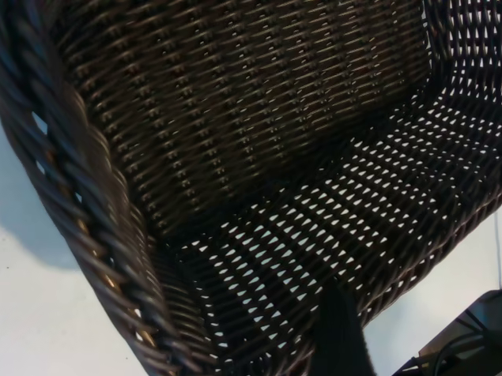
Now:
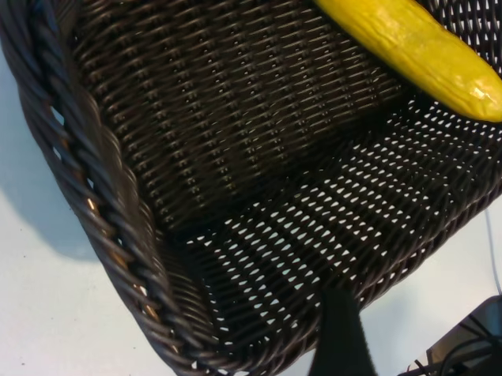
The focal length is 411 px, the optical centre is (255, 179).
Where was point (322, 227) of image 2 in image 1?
[325, 232]
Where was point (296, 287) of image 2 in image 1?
[298, 298]
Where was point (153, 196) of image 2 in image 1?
[145, 200]
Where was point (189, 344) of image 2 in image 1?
[187, 368]
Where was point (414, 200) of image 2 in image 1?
[421, 203]
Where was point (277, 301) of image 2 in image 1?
[278, 313]
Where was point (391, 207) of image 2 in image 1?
[397, 210]
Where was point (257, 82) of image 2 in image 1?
[256, 77]
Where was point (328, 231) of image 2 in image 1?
[331, 237]
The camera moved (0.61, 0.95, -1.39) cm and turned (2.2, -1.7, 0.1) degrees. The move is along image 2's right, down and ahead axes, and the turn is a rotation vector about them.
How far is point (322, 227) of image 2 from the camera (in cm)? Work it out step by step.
Same point in image 1: (325, 232)
Lens distortion: small
Without the rotation = (325, 232) rotated by (-2.2, 1.7, -0.1) degrees = (338, 248)
Disparity in y = 248 − 227 = 21 px
Pixels from centre = 248 − 179 = 69 px
Depth = (focal length × move down − pixels from centre × move ahead) ÷ disparity = (411 × 0.95 − 69 × (-1.39)) ÷ 21 = (390.45 − (-95.91)) ÷ 21 = 486.36 ÷ 21 = 23.2 cm
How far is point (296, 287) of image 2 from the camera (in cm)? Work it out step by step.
Same point in image 1: (298, 298)
Lens distortion: small
Without the rotation = (298, 298) rotated by (-2.2, 1.7, -0.1) degrees = (311, 316)
Disparity in y = 316 − 287 = 29 px
Pixels from centre = 316 − 179 = 137 px
Depth = (focal length × move down − pixels from centre × move ahead) ÷ disparity = (411 × 0.95 − 137 × (-1.39)) ÷ 29 = (390.45 − (-190.43)) ÷ 29 = 580.88 ÷ 29 = 20.0 cm
